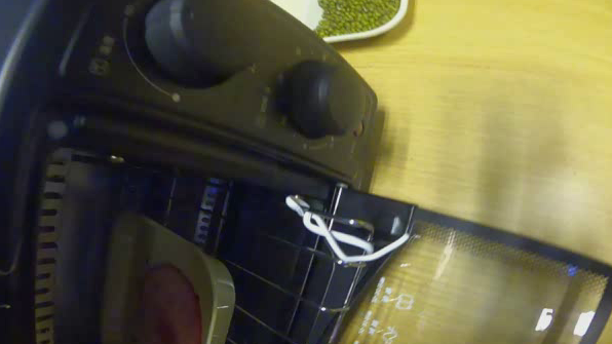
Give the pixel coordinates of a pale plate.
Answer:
(186, 260)

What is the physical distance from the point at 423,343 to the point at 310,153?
140mm

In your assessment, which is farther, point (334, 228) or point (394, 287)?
point (394, 287)

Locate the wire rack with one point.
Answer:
(289,297)

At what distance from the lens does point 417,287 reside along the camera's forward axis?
0.178 meters

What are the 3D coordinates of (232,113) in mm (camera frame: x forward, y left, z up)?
(111, 24, 24)

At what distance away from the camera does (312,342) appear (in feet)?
0.454

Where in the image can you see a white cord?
(335, 236)

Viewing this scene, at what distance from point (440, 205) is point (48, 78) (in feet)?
0.631

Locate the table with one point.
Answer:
[545, 102]

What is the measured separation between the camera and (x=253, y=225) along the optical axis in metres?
0.167

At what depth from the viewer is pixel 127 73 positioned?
0.262ft

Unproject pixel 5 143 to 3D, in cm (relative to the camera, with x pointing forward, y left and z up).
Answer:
(5.7, 7.2, 1.4)

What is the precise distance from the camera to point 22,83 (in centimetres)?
5.7

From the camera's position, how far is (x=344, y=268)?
0.456 ft

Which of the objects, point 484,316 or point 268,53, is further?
point 484,316

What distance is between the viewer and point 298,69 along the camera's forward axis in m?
0.134

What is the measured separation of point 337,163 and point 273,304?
87 millimetres

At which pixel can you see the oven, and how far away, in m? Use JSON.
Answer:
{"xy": [1, 175], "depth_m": 0.057}

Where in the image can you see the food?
[170,318]

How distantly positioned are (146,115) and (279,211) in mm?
90

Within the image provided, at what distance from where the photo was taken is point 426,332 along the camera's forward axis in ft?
0.542
